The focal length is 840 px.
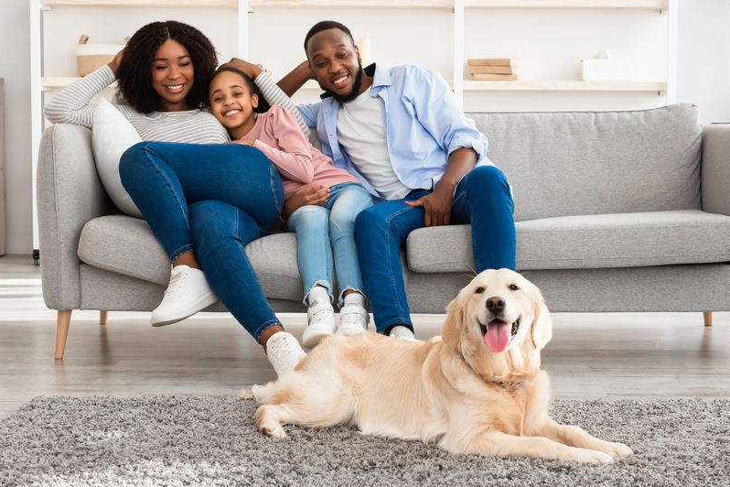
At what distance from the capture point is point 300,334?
274cm

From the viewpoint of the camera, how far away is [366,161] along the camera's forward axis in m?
2.65

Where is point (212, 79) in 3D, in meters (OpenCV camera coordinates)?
(-0.50, -0.54, 2.76)

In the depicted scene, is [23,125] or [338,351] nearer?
[338,351]

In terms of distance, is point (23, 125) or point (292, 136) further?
point (23, 125)

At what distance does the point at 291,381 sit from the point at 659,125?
1.74m

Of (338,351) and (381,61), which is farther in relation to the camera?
(381,61)

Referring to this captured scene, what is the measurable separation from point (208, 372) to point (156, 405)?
423mm

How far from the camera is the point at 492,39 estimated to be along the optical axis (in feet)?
15.9

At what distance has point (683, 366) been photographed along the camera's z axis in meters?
2.33

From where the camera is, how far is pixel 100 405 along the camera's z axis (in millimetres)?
1872

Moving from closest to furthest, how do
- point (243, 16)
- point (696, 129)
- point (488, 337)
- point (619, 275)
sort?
point (488, 337) → point (619, 275) → point (696, 129) → point (243, 16)

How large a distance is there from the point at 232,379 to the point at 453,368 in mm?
838

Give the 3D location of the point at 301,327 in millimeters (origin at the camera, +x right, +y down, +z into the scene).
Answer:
(-222, 292, 2916)

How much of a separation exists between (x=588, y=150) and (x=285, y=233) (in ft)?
3.73

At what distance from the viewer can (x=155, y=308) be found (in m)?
2.30

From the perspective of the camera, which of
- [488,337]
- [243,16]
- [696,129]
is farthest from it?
[243,16]

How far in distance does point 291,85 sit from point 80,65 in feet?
7.32

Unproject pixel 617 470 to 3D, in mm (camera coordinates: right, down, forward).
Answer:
(433, 389, 1428)

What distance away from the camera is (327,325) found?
2117mm

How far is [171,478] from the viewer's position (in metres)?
1.41

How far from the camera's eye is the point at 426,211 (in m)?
2.38

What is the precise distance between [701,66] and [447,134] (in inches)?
114
